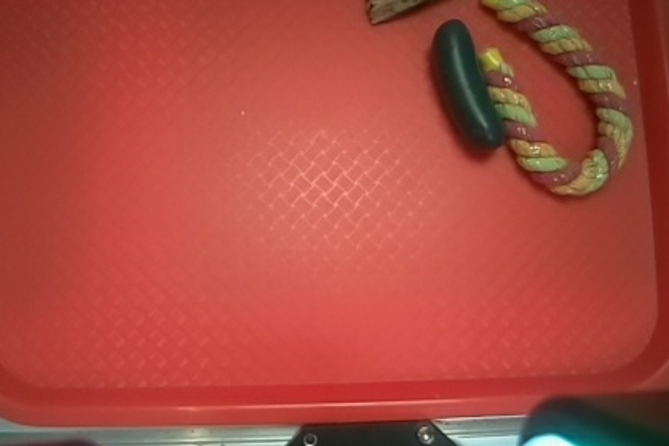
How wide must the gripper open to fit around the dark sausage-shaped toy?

~23 mm

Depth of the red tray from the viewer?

~290 mm

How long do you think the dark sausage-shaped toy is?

~72 mm

